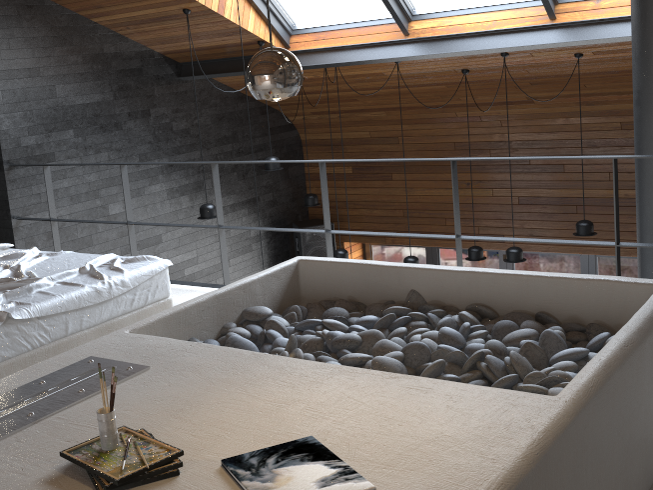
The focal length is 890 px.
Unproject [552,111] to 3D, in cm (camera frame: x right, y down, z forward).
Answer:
(235, -140, 942)

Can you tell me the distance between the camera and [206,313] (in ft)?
12.9

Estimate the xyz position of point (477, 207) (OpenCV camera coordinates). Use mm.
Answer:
(1725, -433, 10309)

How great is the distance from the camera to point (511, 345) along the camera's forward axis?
3612 mm

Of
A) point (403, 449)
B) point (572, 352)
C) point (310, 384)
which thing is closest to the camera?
point (403, 449)

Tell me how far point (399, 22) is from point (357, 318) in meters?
4.39

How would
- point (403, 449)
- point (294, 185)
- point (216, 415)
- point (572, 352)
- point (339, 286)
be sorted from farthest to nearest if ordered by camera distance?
1. point (294, 185)
2. point (339, 286)
3. point (572, 352)
4. point (216, 415)
5. point (403, 449)

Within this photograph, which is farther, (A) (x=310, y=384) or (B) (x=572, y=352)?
(B) (x=572, y=352)

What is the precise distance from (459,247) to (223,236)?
186 cm

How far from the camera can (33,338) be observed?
3827 millimetres

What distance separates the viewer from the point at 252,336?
398 centimetres

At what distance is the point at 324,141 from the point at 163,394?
28.2 feet

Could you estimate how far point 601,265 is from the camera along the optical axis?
401 inches

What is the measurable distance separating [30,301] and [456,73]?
5.82 metres

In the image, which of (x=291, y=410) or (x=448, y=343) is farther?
(x=448, y=343)

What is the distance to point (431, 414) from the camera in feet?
8.22

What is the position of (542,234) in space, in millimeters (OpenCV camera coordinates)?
(2371, -121, 9979)

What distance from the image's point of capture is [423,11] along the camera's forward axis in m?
7.87

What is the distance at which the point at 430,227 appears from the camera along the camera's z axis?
10.7 m

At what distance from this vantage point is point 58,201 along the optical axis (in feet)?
26.4

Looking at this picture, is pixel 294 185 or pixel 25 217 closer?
pixel 25 217

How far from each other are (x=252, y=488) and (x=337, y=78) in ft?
24.9

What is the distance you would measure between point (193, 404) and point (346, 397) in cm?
47
